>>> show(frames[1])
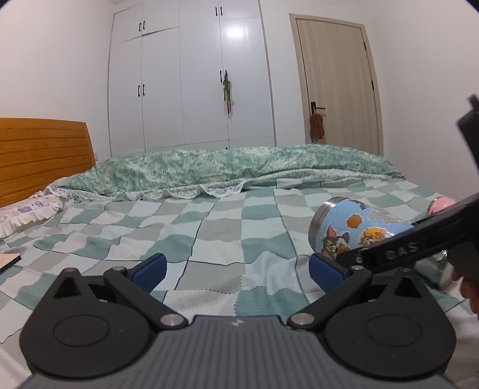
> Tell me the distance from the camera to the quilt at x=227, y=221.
Roughly 55.5 cm
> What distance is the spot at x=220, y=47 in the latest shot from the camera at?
Roughly 182.1 cm
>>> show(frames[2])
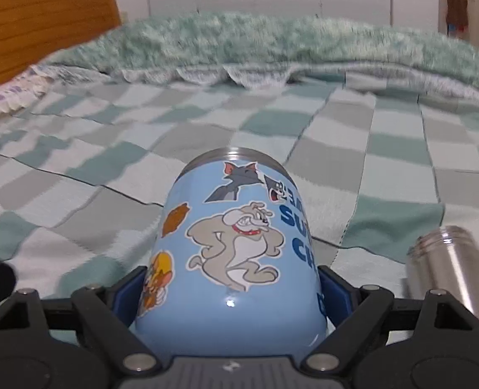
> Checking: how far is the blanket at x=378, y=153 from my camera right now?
Roughly 40.5 cm
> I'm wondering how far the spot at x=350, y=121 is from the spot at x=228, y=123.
Roughly 20.8 cm
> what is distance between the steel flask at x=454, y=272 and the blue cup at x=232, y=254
Roughly 15.1 cm
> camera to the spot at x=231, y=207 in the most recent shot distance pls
Roughly 11.7 cm
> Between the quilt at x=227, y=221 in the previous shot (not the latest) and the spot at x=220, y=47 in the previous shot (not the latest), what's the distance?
Roughly 199.7 cm
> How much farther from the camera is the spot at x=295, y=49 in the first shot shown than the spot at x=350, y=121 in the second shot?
130.9 cm
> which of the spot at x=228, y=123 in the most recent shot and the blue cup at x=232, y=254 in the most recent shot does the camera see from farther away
The spot at x=228, y=123 in the most recent shot
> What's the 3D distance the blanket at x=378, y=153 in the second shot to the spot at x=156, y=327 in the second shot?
Roughly 39.9 cm
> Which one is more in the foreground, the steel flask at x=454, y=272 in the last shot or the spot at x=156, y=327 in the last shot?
The spot at x=156, y=327 in the last shot
